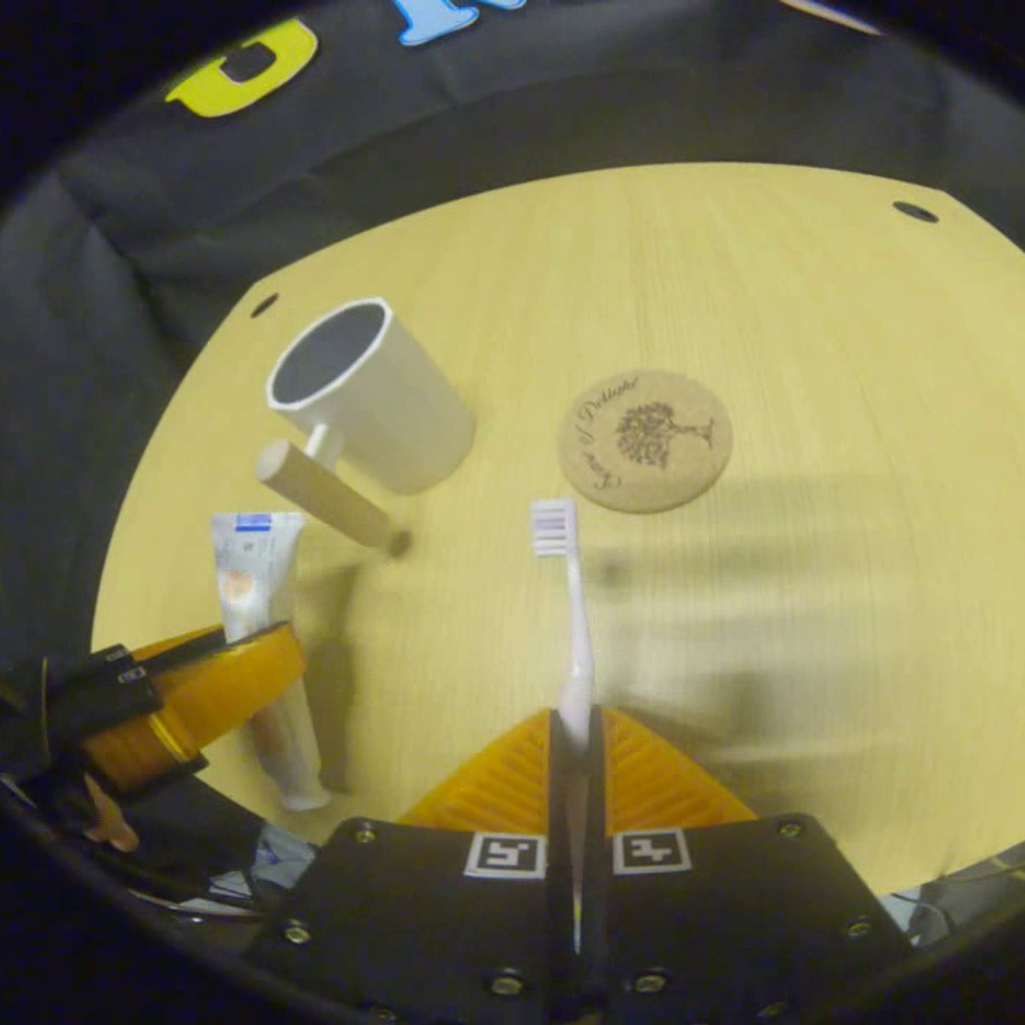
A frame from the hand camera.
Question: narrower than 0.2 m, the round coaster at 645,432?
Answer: yep

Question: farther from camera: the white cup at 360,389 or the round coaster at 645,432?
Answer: Out of the white cup at 360,389 and the round coaster at 645,432, the one further from the camera is the round coaster.

